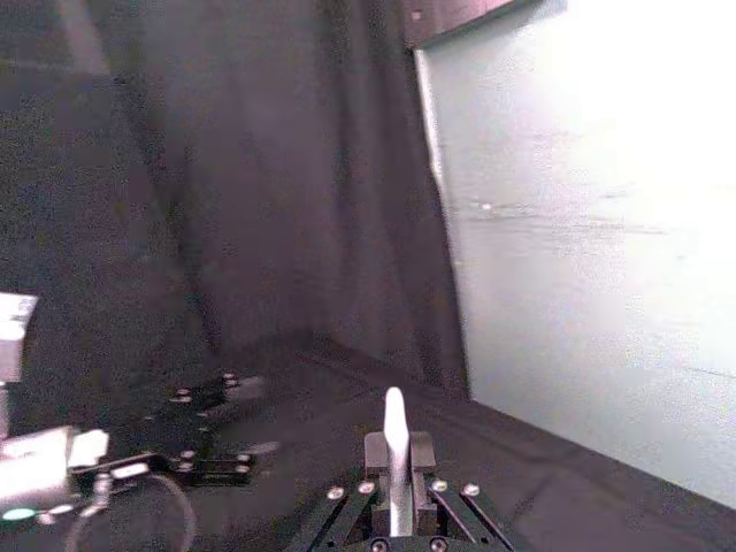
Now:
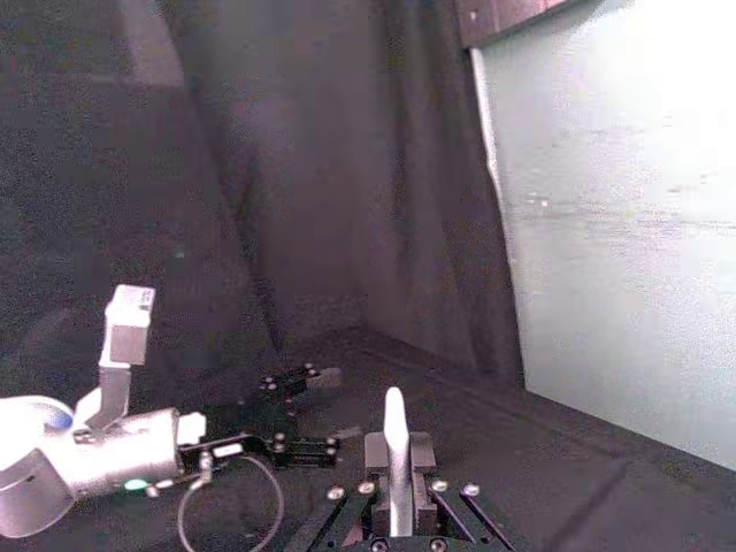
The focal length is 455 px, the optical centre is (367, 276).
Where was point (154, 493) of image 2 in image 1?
[48, 520]
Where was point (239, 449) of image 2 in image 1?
[144, 468]
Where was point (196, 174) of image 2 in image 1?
[124, 169]
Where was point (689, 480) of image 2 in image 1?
[607, 485]
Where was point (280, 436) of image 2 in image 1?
[187, 454]
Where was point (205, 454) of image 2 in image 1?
[102, 476]
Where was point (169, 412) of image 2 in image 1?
[62, 431]
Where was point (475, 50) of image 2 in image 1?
[419, 50]
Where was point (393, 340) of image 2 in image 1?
[335, 344]
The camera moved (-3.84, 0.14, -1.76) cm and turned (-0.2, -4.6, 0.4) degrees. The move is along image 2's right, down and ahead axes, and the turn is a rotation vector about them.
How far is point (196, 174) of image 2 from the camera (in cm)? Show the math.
Match in image 1: (124, 169)
Lens distortion: small
Corrected for the turn = (124, 169) rotated by (0.2, 4.6, -0.4) degrees = (168, 173)
Shift in x = 168 - 196 = -28 px
Pixels from centre = 168 - 367 = -199 px
Depth = (focal length × move right - pixels from centre × move ahead) / shift = (455 × (-3.84) - (-199) × (-1.76)) / (-28) = (-1747.2 - 350.24) / (-28) = -2097.44 / (-28) = 74.9 cm
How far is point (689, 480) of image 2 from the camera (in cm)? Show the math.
Match in image 1: (607, 485)
Lens distortion: small
Corrected for the turn = (607, 485) rotated by (0.2, 4.6, -0.4) degrees = (657, 491)
Shift in x = 657 - 689 = -32 px
Pixels from centre = 657 - 367 = 290 px
Depth = (focal length × move right - pixels from centre × move ahead) / shift = (455 × (-3.84) - 290 × (-1.76)) / (-32) = (-1747.2 - (-510.4)) / (-32) = -1236.8 / (-32) = 38.6 cm
